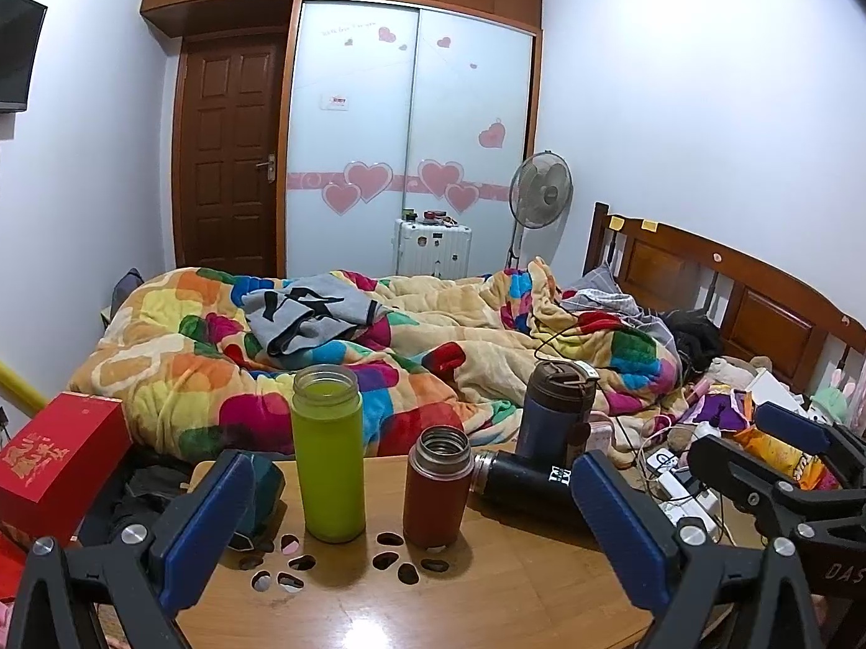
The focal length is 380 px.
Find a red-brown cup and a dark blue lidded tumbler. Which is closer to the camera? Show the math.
Red-brown cup: at (437, 487), depth ≈ 31.7 cm
Dark blue lidded tumbler: at (553, 419), depth ≈ 40.0 cm
Depths: 31.7 < 40.0
Answer: red-brown cup
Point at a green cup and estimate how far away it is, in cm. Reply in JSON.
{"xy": [330, 453], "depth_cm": 30.4}
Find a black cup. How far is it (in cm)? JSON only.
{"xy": [522, 484], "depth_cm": 38.4}
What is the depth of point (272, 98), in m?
2.170
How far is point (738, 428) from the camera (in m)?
0.688
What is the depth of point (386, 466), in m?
0.473
